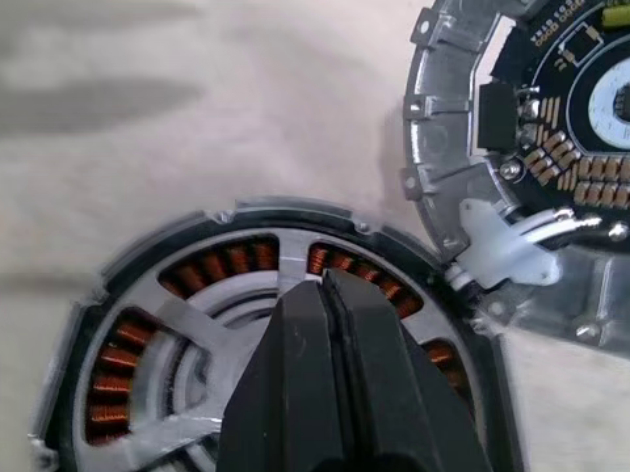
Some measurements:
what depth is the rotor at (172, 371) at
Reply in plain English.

The rotor at (172, 371) appears at a camera distance of 10.8cm.

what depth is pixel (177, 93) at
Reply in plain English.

Pixel (177, 93) appears at a camera distance of 18.5cm.

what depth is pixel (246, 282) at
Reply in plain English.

Pixel (246, 282) appears at a camera distance of 11.7cm.

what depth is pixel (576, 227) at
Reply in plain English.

Pixel (576, 227) appears at a camera distance of 10.6cm.

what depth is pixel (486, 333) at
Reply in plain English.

Pixel (486, 333) appears at a camera distance of 11.5cm.

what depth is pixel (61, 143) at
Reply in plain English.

Pixel (61, 143) appears at a camera distance of 16.3cm.

